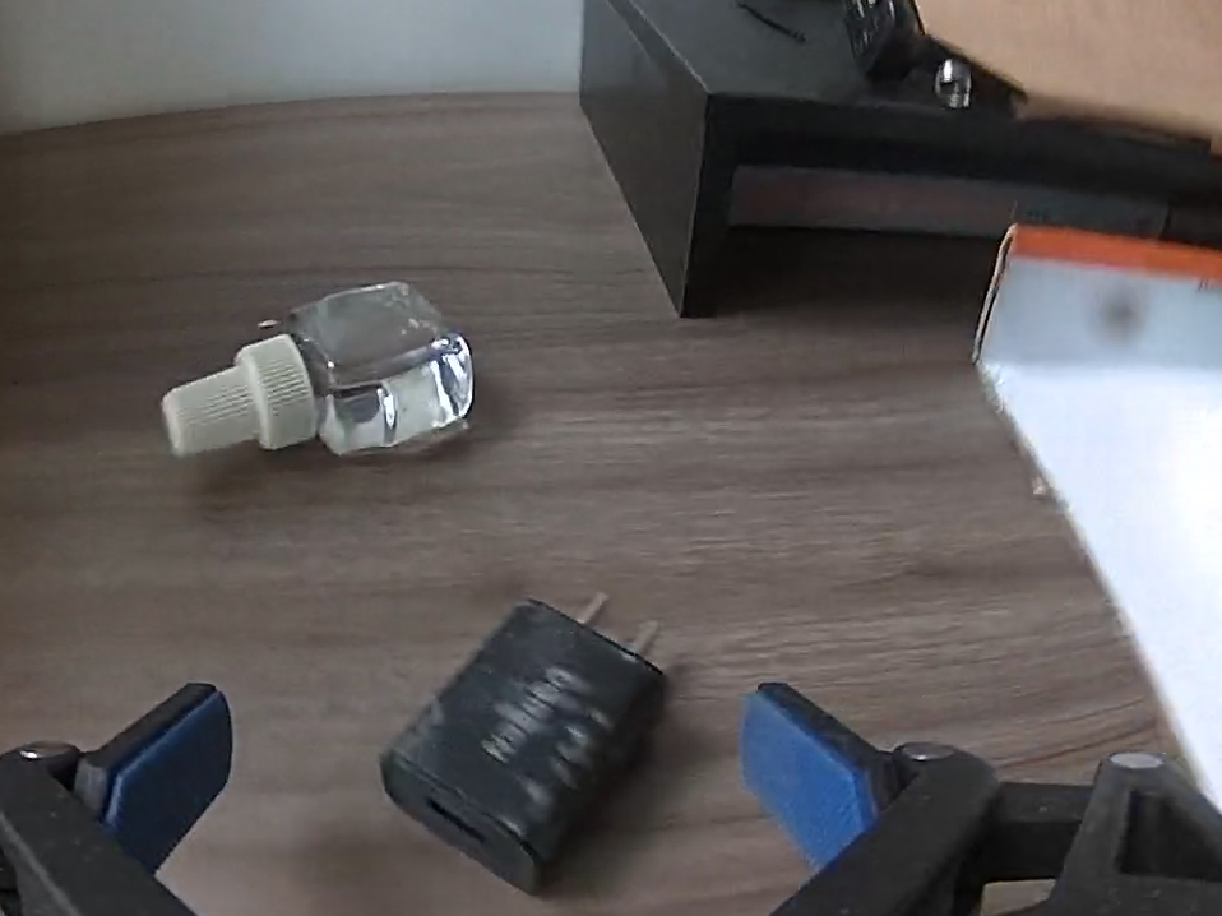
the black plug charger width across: 3.4 cm.
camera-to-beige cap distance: 22.5 cm.
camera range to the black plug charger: 15.7 cm.
